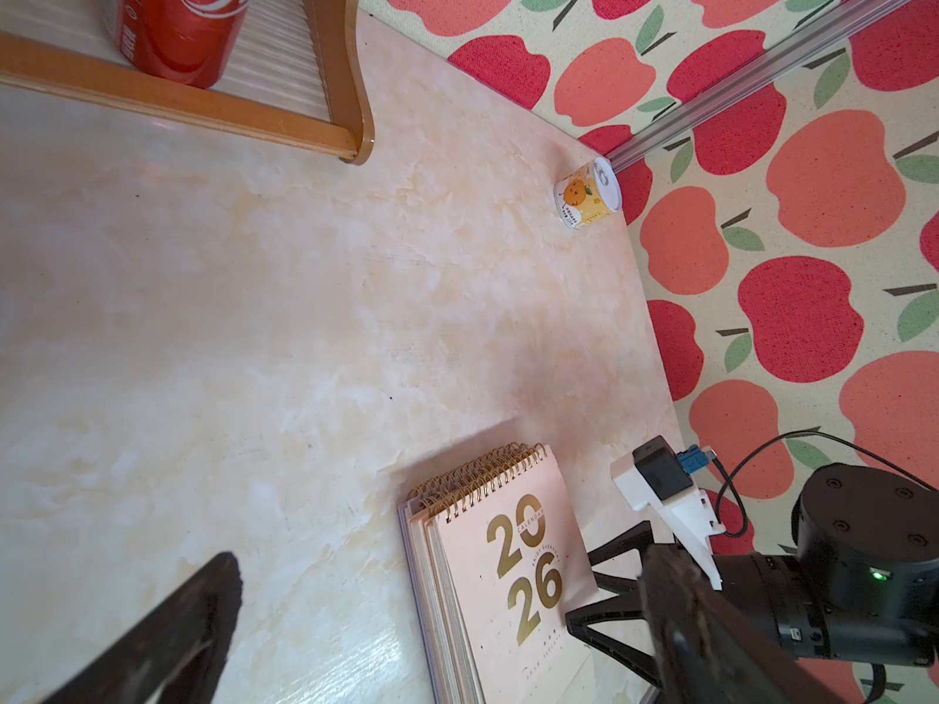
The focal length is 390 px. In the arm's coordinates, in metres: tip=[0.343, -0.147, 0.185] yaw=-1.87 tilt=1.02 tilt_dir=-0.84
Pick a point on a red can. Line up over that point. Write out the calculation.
Red can: pixel (177, 37)
Spot straight below the gripper: (236, 528)
Error right in the picture: about -0.081 m
Error up in the picture: about 0.232 m
Picture right, in the arm's axes = (cos(yaw), sin(yaw)) = (cos(-1.87), sin(-1.87)) = (-0.295, -0.956)
Picture up, in the arm's axes = (-sin(yaw), cos(yaw)) = (0.956, -0.295)
Move = error right * picture right + error up * picture up = -0.081 * (-0.295, -0.956) + 0.232 * (0.956, -0.295) = (0.246, 0.009) m
New position = tip + move = (0.343, -0.147) + (0.246, 0.009) = (0.589, -0.138) m
Length of the move = sqrt(0.246^2 + 0.009^2) = 0.246 m
Lined up already (within 0.02 m)? 0.246 >= 0.02, so no
